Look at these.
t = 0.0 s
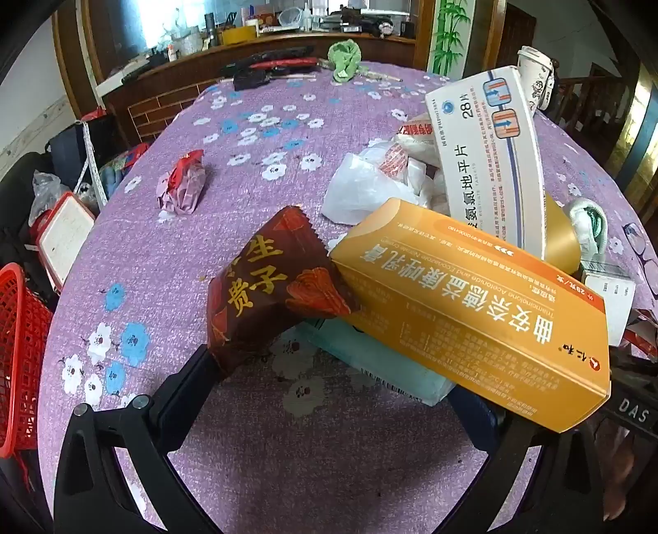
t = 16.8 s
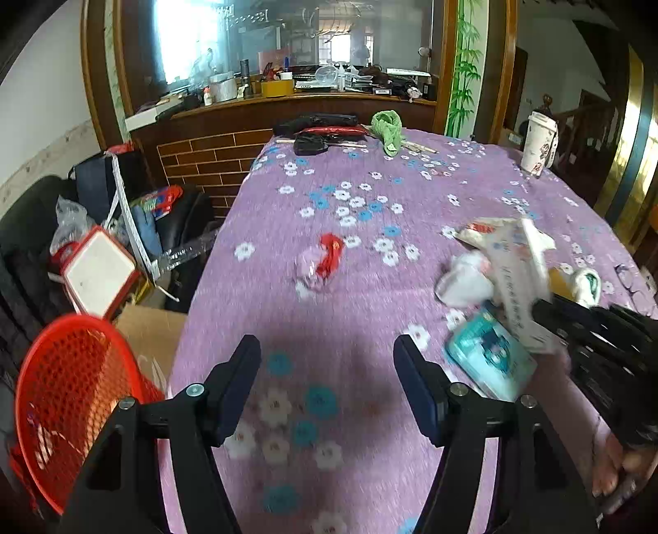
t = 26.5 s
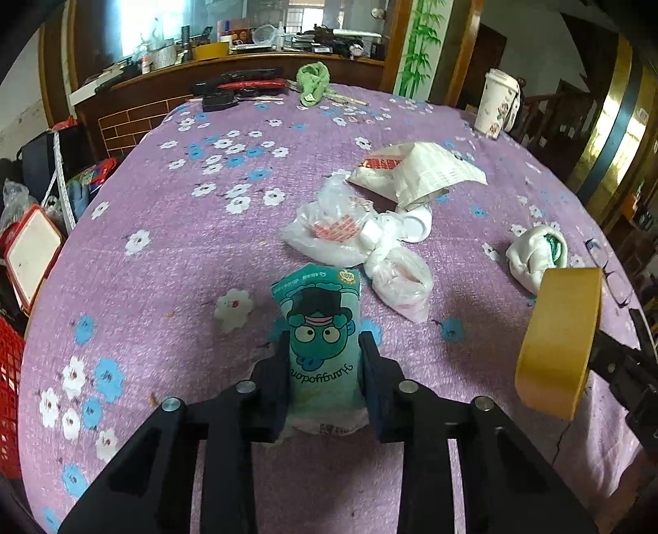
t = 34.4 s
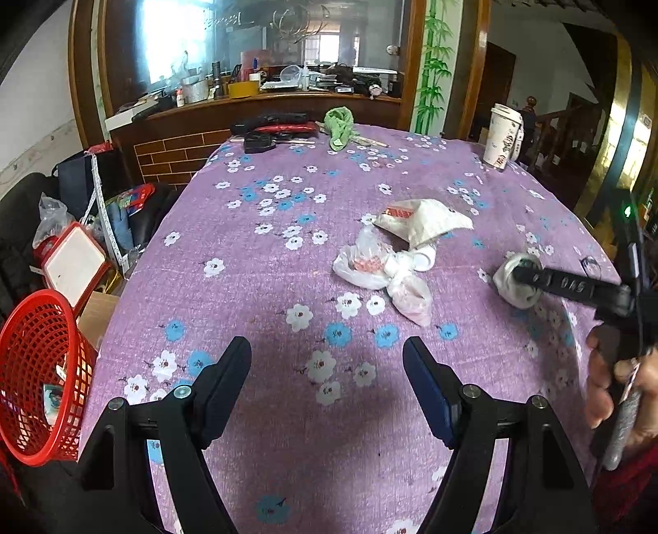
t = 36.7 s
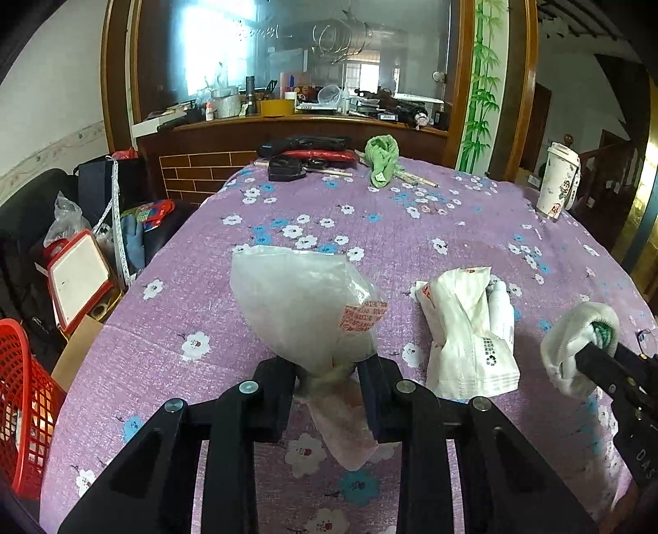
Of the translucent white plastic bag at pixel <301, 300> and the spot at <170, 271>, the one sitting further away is the spot at <170, 271>.
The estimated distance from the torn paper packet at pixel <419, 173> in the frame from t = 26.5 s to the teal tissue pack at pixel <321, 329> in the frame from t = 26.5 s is 10.6 centimeters.
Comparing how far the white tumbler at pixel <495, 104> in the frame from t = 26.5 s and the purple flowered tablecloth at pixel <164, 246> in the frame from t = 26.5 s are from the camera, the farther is the white tumbler.
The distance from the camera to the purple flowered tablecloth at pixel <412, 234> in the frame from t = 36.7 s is 29.9 centimeters.
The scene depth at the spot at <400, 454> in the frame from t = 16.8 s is 13.5 centimeters.
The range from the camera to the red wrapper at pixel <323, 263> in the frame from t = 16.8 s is 21.6 centimeters.
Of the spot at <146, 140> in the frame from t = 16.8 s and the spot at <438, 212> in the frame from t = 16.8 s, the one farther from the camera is the spot at <146, 140> in the frame from t = 16.8 s.
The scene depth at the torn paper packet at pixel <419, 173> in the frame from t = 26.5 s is 13.5 centimeters.
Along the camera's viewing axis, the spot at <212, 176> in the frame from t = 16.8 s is 87.1 centimeters out.
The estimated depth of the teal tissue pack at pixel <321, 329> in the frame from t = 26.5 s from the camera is 10.6 centimeters.
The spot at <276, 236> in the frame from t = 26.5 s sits 17.7 centimeters from the camera.
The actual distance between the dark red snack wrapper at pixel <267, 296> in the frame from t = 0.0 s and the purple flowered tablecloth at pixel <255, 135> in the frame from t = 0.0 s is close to 22.0 centimeters.
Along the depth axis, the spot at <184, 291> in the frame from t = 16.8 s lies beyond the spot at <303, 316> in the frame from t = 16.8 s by 48.0 centimeters.
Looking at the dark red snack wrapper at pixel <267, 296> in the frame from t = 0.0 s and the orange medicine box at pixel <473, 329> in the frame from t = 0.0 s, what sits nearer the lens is the orange medicine box.
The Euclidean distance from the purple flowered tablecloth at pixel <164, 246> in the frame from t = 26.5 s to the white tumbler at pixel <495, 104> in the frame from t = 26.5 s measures 68.9 centimeters.
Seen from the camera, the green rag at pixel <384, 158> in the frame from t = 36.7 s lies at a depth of 44.2 centimeters.
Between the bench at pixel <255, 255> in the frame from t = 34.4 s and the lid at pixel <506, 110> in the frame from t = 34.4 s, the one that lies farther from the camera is the lid.
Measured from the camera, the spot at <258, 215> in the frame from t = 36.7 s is 31.6 centimeters away.
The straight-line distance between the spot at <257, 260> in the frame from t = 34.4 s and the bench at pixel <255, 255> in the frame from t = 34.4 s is 0.9 centimeters.
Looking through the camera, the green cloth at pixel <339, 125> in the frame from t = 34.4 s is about 51.2 centimeters away.
